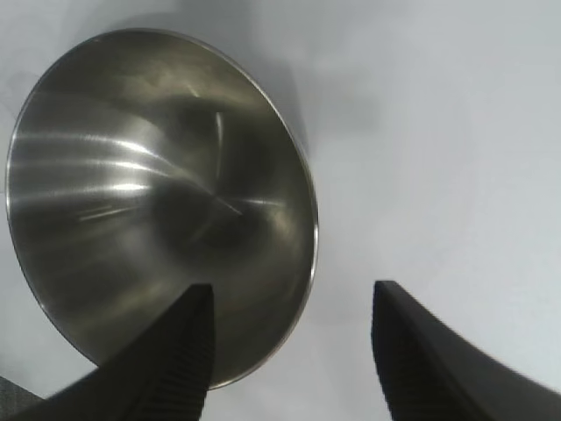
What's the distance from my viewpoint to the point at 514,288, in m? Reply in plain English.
Around 0.280 meters.

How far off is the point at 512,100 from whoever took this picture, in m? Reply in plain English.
0.273 meters or so.

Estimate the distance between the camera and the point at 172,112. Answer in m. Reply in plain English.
Close to 0.319 meters.

